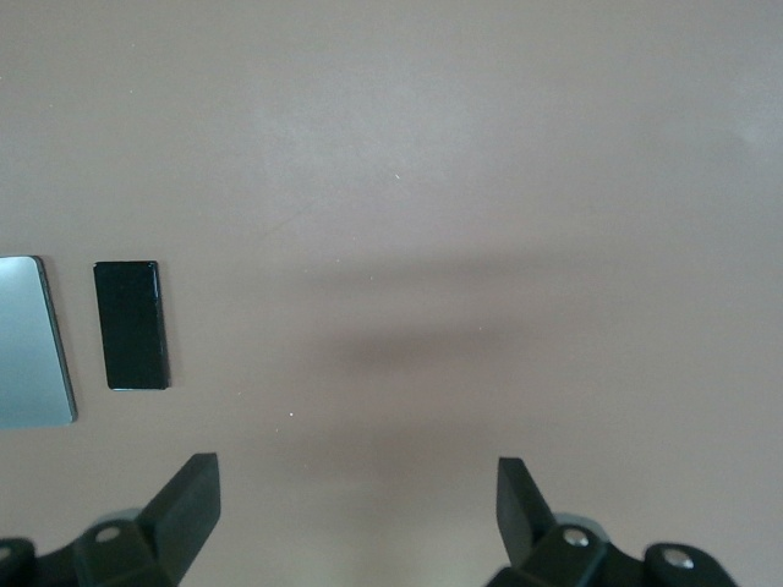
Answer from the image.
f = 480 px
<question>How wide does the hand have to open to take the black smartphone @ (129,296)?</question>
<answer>76mm</answer>
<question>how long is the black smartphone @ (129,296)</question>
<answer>158mm</answer>
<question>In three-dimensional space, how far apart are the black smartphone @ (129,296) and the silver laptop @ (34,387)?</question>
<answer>172mm</answer>
